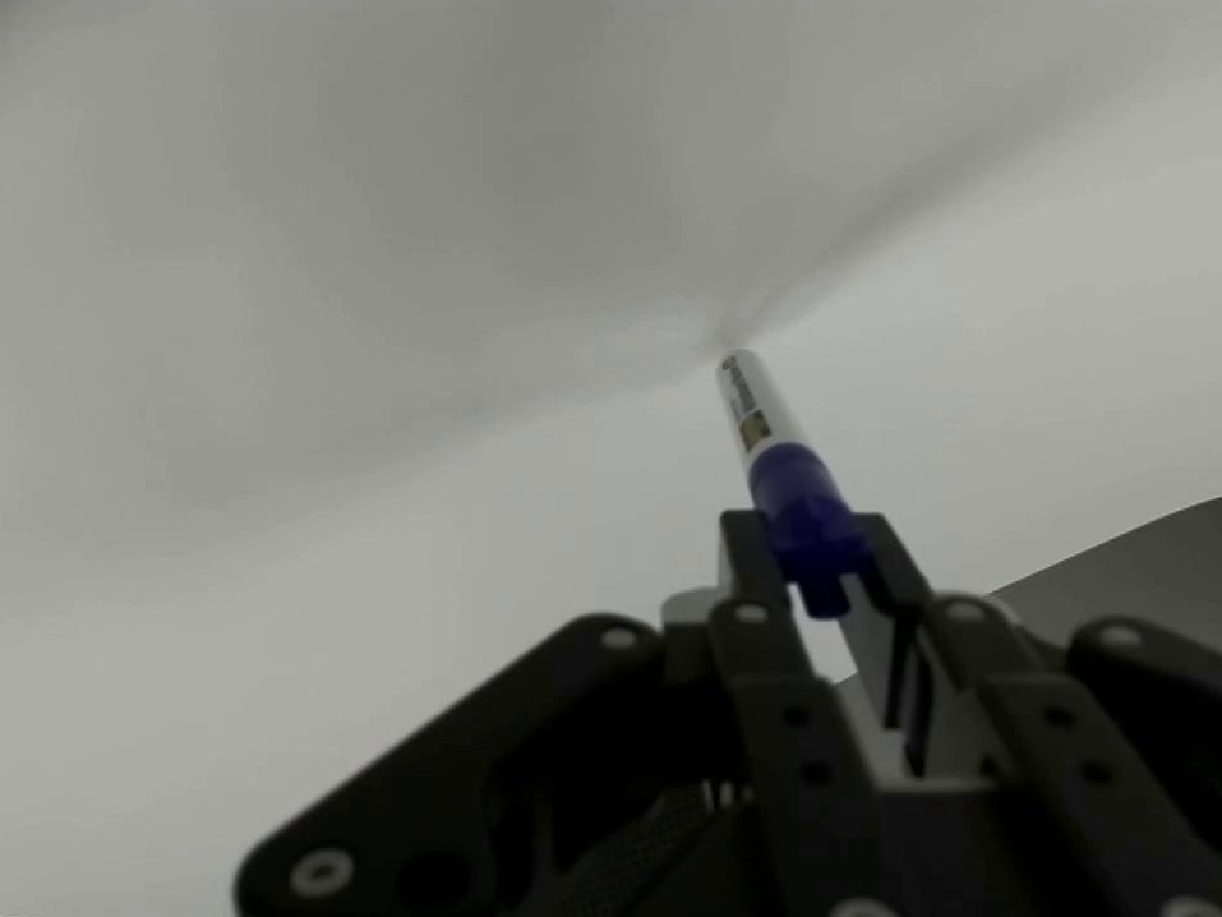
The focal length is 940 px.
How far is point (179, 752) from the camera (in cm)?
42.2
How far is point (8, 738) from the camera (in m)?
0.38
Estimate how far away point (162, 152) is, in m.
0.20
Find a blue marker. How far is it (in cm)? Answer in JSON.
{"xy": [820, 544], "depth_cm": 15.5}
